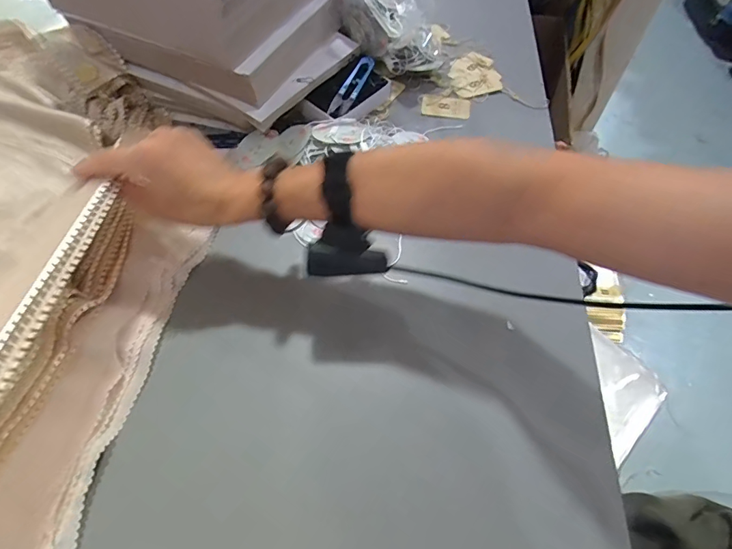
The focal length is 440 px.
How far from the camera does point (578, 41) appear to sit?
3.393 feet

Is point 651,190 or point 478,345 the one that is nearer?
point 651,190

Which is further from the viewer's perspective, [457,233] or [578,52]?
[578,52]

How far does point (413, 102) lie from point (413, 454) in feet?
1.469

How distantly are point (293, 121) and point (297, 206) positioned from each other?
27.2 centimetres

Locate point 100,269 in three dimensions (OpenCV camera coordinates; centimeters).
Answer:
(-26.0, -0.5, 43.3)

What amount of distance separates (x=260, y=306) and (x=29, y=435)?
8.11 inches

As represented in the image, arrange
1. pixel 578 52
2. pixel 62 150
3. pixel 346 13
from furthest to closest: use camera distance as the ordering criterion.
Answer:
pixel 578 52 > pixel 346 13 > pixel 62 150

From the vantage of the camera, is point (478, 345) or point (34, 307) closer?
point (34, 307)

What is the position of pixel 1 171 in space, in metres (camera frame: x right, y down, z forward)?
(-0.384, -0.108, 0.467)

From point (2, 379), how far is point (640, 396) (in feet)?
3.924

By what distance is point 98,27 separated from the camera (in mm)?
529

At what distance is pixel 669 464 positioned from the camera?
1.014 metres

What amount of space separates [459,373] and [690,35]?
225.6 cm

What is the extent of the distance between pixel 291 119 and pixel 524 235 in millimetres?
388

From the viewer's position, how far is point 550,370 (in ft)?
1.341

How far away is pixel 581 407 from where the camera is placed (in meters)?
0.392

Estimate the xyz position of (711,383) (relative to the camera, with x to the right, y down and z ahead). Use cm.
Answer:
(80.7, 25.5, 103.6)

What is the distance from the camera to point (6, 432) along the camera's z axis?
1.147ft

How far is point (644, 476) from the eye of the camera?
3.329ft

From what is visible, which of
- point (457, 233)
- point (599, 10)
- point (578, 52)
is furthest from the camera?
point (578, 52)

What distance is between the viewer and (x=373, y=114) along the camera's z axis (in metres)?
0.591

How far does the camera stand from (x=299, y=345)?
420 millimetres
